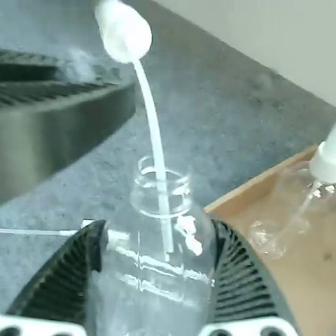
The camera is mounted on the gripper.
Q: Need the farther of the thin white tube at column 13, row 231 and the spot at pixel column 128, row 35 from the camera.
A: thin white tube at column 13, row 231
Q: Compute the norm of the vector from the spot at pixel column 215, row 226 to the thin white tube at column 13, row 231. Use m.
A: 0.200
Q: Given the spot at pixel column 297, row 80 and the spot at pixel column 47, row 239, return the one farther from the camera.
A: spot at pixel column 297, row 80
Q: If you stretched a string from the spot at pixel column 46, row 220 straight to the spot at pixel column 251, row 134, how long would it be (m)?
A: 0.241
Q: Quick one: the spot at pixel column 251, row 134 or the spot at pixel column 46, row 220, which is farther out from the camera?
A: spot at pixel column 251, row 134
